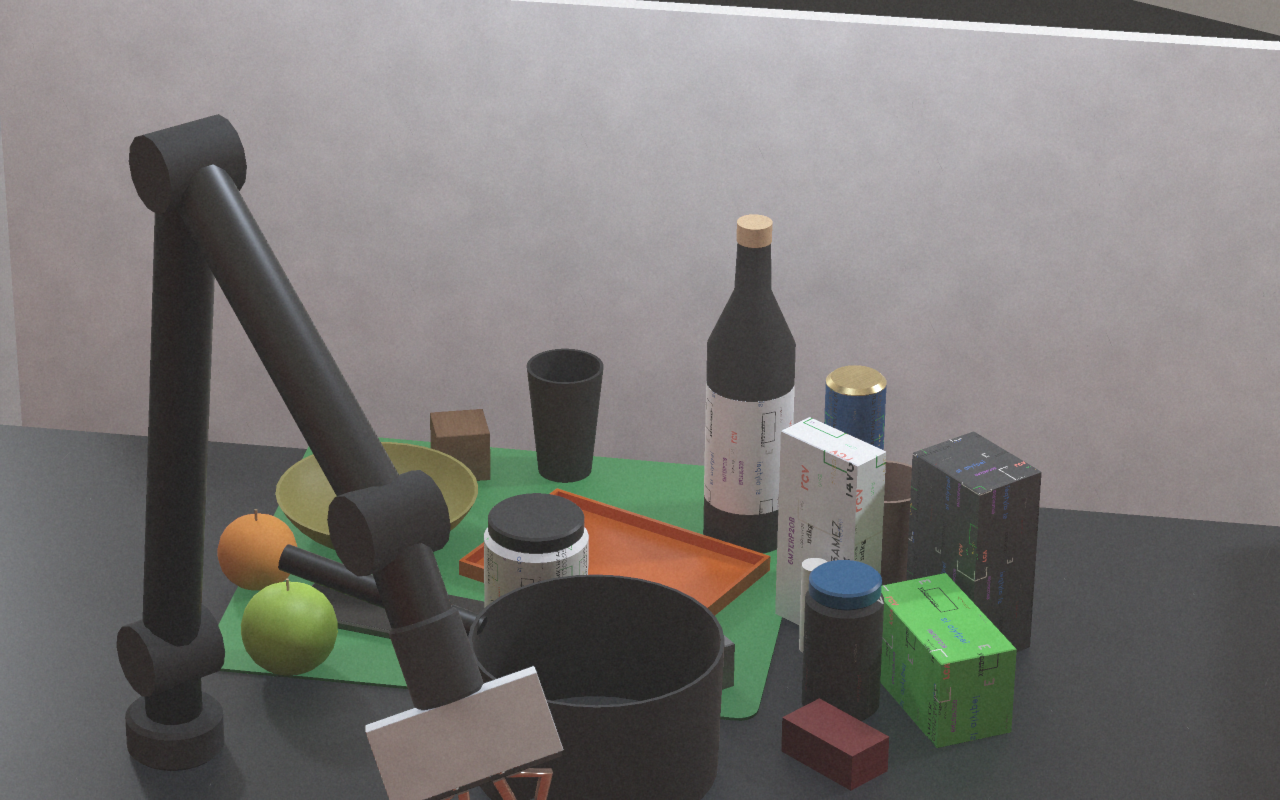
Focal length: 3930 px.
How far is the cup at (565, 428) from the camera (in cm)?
351.6
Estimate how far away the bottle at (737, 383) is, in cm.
334.9
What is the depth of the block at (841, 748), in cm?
311.0
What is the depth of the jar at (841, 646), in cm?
316.0
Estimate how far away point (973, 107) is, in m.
3.670
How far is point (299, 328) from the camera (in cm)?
277.5
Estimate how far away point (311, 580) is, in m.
3.122
